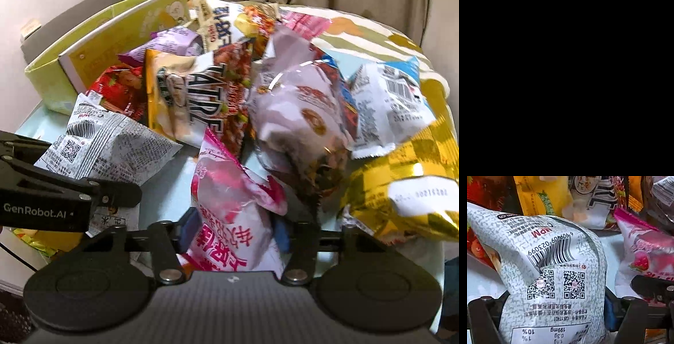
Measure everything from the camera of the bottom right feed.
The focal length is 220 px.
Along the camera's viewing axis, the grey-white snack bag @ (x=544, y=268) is 0.11 metres out.
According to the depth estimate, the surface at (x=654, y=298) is 0.17 metres from the camera.
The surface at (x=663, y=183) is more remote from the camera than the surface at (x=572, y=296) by 0.06 metres.
